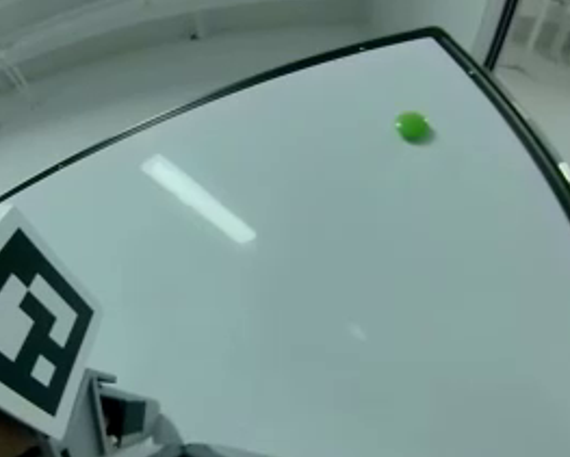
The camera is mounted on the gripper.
What depth would a depth sensor at the camera report for the surface at (410, 48) (mm)? Just the number. Answer: 378
is the camera less than 270mm away from the surface at (460, 386) Answer: Yes
Is distance camera to the surface at (196, 427) smaller than 100mm? Answer: No
Camera distance of the surface at (324, 111) (mm)? Just the number. Answer: 347
Please report the distance between the lens and the surface at (300, 312). Report lengths in mm. Just the number. Answer: 233
In this picture, how far from the camera is the surface at (105, 105) (mm)? Just the number. Answer: 1547
I want to know how far the surface at (196, 427) is from the surface at (105, 105). Report lengths in mm. Just the number. Answer: 1808
How much is the distance from the surface at (187, 50) to the surface at (410, 48) (mm)? Just the number. Answer: 1896
